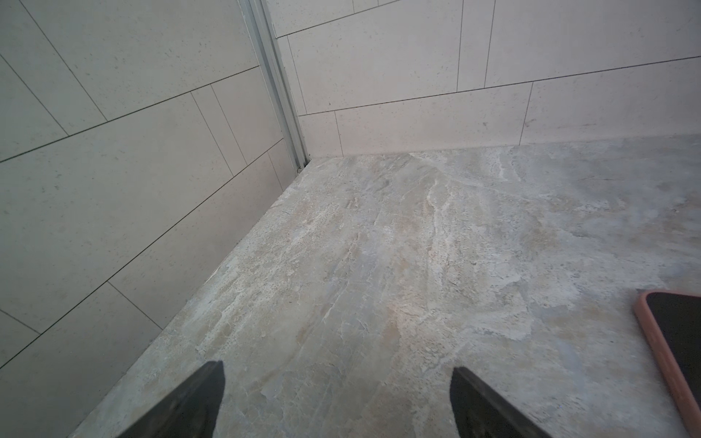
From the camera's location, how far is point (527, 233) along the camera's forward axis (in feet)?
0.783

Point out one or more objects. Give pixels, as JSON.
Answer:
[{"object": "pink phone case", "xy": [660, 356]}]

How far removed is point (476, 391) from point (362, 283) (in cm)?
16.5

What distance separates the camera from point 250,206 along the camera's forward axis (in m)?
0.446

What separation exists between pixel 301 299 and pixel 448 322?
0.437 feet

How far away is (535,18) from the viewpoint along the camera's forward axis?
311 millimetres

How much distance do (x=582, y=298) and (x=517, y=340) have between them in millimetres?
63

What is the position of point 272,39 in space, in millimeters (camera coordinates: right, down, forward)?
(-114, -317, 427)

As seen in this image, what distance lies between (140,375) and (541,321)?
0.333 m

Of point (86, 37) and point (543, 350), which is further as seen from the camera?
point (86, 37)

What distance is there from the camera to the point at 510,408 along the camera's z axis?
68 mm

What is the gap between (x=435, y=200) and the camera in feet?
1.015

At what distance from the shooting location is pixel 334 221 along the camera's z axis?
0.327 metres

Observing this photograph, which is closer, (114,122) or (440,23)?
(114,122)

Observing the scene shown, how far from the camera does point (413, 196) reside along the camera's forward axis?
1.073ft

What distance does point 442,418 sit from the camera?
149 mm

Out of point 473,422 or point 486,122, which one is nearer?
point 473,422

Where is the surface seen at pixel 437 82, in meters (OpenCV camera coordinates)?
(0.156, -0.223, 0.386)
